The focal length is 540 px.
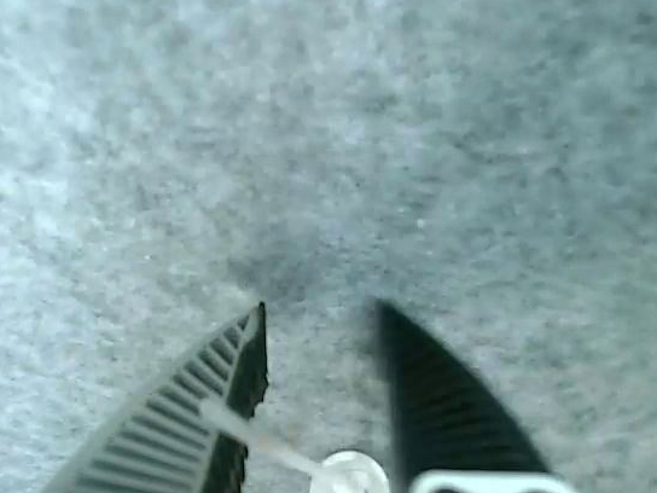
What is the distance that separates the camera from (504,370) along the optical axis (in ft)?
0.504

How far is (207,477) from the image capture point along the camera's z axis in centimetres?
8.3

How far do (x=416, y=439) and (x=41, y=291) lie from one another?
109 millimetres

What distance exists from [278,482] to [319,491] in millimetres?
16

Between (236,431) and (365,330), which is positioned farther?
(365,330)

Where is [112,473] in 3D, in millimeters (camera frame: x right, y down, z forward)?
(-33, 35, 83)

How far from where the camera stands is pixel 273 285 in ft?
0.461

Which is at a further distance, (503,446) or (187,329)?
(187,329)

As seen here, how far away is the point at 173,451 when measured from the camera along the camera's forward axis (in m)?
0.087

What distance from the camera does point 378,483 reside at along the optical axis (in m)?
0.178

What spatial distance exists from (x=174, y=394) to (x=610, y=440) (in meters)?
0.139

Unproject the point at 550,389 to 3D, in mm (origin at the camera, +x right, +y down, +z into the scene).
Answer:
(64, 41, 157)

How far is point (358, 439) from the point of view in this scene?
17.8 cm

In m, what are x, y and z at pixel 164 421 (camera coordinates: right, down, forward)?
(-0.028, 0.030, 0.094)

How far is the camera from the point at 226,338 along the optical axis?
0.118 metres

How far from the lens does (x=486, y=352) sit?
15.0 centimetres

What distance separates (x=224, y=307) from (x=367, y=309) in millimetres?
39

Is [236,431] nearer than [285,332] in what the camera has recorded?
Yes

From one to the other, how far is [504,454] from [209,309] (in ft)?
0.284

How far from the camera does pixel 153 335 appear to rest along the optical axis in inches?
6.05
